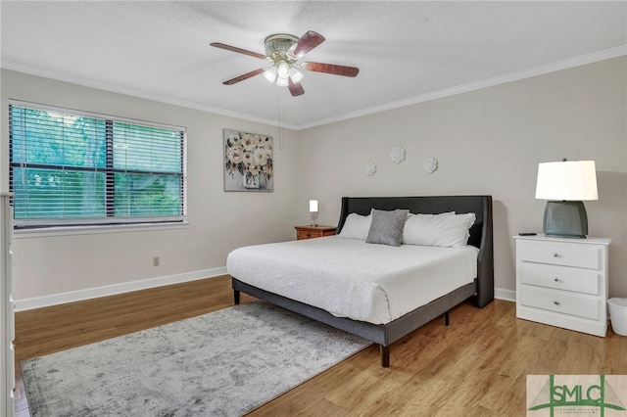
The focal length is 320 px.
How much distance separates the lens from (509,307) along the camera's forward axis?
3287mm

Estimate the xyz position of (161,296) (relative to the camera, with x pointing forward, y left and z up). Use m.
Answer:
(3.76, 1.80, -1.04)

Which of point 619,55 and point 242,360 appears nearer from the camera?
point 242,360

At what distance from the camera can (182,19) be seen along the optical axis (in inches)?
93.0

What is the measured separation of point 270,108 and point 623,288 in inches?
176

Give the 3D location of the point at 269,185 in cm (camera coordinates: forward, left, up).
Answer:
(548, 75, 40)

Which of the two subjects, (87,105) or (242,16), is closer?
(242,16)

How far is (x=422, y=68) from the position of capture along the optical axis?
3264 millimetres

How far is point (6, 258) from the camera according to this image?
4.19 feet

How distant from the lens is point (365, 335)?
221 centimetres

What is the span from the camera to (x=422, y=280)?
94.2 inches

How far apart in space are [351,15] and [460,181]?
243 cm

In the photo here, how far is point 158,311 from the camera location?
3.25 metres

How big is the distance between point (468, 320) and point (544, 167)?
1.54 meters

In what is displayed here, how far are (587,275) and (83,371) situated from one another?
3.85 metres

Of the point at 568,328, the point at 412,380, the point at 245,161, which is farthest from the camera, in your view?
the point at 245,161

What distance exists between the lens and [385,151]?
4594 millimetres

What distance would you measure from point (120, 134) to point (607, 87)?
516cm

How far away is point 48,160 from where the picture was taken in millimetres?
3377

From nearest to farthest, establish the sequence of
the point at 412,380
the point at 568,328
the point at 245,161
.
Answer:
the point at 412,380 → the point at 568,328 → the point at 245,161

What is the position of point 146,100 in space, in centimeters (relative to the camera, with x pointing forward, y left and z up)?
(407, 214, 138)

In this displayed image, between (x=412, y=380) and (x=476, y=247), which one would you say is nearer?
(x=412, y=380)

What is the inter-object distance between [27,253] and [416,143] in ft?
15.1
